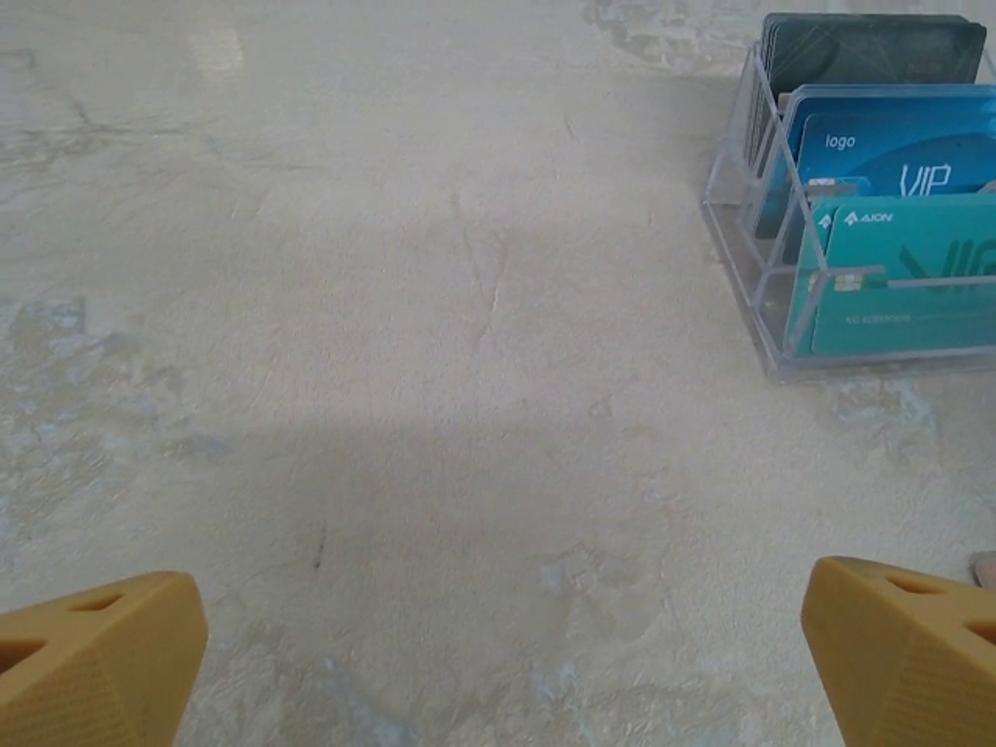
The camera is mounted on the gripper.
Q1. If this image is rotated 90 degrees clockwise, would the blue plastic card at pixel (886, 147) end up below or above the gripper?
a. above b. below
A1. b

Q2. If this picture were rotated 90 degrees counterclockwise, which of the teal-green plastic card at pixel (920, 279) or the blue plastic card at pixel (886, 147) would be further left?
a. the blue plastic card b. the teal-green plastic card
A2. a

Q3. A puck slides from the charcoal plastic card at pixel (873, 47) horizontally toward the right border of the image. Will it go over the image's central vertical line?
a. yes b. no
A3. b

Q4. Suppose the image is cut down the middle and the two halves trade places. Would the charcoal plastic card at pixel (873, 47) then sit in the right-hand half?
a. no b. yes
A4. a

